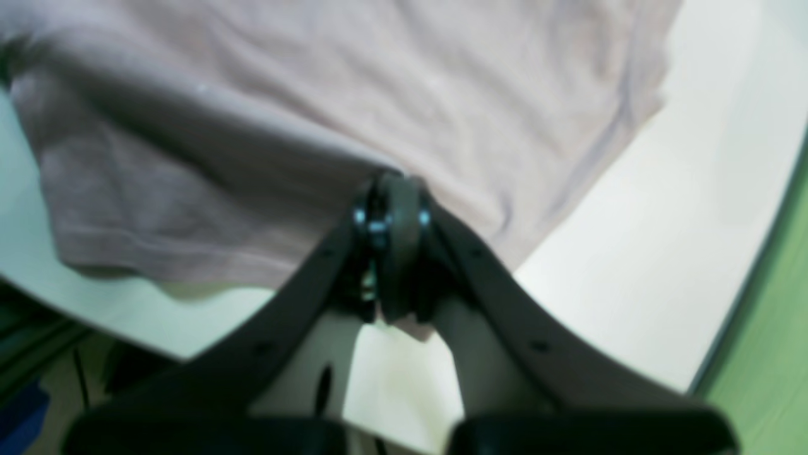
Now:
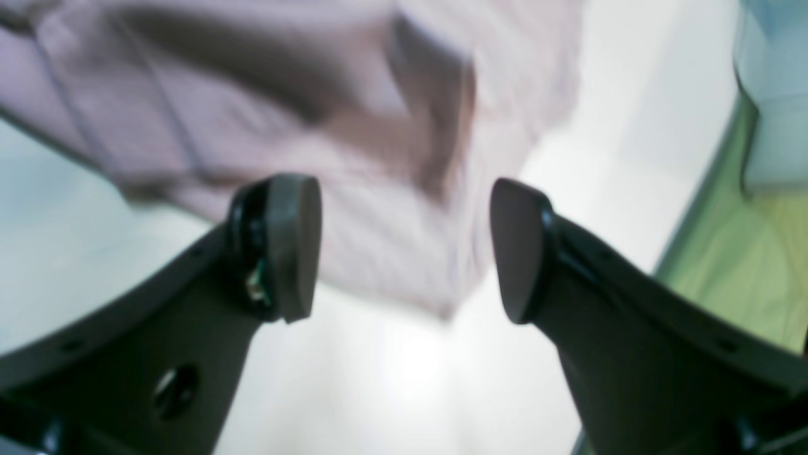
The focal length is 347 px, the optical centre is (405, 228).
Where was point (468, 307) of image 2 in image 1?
[612, 174]
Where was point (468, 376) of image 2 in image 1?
[609, 249]
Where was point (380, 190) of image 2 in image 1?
[525, 34]
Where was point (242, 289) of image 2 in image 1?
on the gripper
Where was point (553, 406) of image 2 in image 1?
[695, 292]
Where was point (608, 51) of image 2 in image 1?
out of view
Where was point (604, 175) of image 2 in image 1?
[765, 34]
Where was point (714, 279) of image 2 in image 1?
out of view
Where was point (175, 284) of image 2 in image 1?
on the gripper
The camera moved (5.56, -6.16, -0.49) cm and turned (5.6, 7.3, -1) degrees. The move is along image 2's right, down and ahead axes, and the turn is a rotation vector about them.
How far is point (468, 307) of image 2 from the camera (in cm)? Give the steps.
Same point in image 1: (612, 174)
Lens distortion: small
With the camera's turn undone = (612, 174) rotated by (-5.6, -7.3, 1) degrees = (555, 214)
Parallax in y = 214 - 307 = -93 px
Pixels from centre = 214 - 228 = -14 px
Depth = (focal length * move down - pixels from centre * move ahead) / parallax = (347 * (-6.16) - (-14) * (-0.49)) / (-93) = (-2137.52 - 6.86) / (-93) = -2144.38 / (-93) = 23.1 cm
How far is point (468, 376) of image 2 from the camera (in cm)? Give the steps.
Same point in image 1: (609, 249)
Lens distortion: small
With the camera's turn undone = (609, 249) rotated by (-5.6, -7.3, 1) degrees = (555, 284)
Parallax in y = 284 - 376 = -92 px
Pixels from centre = 284 - 228 = 56 px
Depth = (focal length * move down - pixels from centre * move ahead) / parallax = (347 * (-6.16) - 56 * (-0.49)) / (-92) = (-2137.52 - (-27.44)) / (-92) = -2110.08 / (-92) = 22.9 cm
